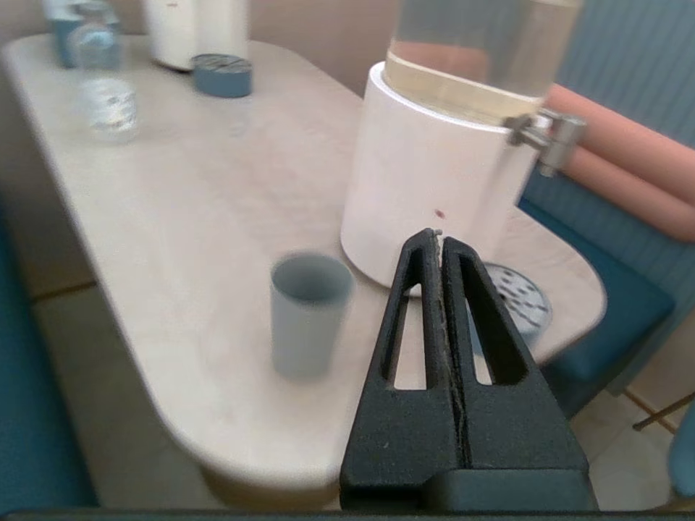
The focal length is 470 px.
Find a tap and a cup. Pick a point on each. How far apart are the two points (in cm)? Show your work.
Tap: at (549, 138), depth ≈ 47.8 cm
Cup: at (310, 315), depth ≈ 41.3 cm
Difference in the image plane ≈ 28.9 cm
Depth difference = 47.8 − 41.3 = 6.5 cm
Distance = √(difference in the image plane² + depth difference²) = √(28.9² + 6.5²) = 29.6 cm
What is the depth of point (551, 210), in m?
1.572
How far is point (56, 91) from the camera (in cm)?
91.6
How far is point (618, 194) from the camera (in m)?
1.374
